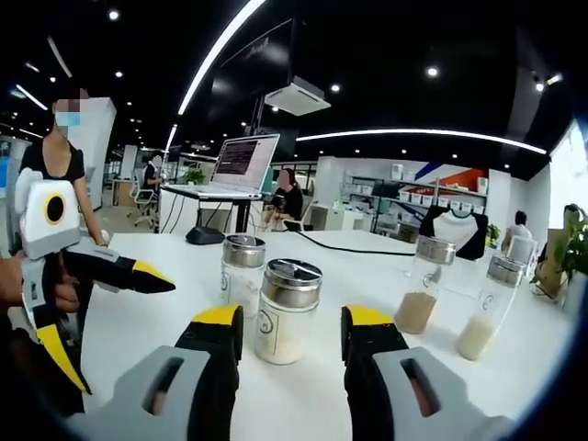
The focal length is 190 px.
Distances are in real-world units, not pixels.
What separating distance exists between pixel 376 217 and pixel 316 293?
3789 millimetres

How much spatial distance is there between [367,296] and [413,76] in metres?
3.132

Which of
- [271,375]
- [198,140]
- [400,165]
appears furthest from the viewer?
[198,140]

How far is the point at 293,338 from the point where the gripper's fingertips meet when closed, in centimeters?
3.6

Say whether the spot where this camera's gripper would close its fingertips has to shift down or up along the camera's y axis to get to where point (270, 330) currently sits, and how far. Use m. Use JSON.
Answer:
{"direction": "down", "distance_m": 0.026}

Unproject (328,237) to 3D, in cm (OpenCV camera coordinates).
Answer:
(14.1, 6.7, 74.5)

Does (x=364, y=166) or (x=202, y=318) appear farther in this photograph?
(x=364, y=166)

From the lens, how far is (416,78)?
180.0 centimetres

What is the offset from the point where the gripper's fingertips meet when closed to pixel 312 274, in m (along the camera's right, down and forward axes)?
(0.003, -0.017, 0.007)

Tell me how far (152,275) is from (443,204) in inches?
201.36

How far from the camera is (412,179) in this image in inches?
173.66

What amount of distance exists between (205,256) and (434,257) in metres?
0.375

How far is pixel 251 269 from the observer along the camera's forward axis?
0.593ft

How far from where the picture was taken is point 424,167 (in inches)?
163.88

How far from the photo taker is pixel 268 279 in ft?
0.423

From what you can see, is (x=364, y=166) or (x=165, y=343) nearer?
(x=165, y=343)

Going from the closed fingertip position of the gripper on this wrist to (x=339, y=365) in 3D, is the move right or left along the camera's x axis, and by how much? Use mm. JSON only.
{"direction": "right", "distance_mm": 32}

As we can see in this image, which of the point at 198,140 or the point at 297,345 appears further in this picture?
the point at 198,140

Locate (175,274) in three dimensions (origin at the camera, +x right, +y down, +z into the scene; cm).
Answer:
(-17.9, 8.3, 25.2)

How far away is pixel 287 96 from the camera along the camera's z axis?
269.9 centimetres

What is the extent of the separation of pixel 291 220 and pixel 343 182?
11.336 ft

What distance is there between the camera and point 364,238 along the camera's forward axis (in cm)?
85.4

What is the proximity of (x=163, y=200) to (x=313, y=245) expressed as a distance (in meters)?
1.691

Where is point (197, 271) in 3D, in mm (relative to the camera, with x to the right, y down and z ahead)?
(-153, 84, 282)

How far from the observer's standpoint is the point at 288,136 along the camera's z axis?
190.8 centimetres

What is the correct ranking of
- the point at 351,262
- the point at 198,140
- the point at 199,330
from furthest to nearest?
the point at 198,140, the point at 351,262, the point at 199,330

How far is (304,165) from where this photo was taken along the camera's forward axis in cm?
572.0
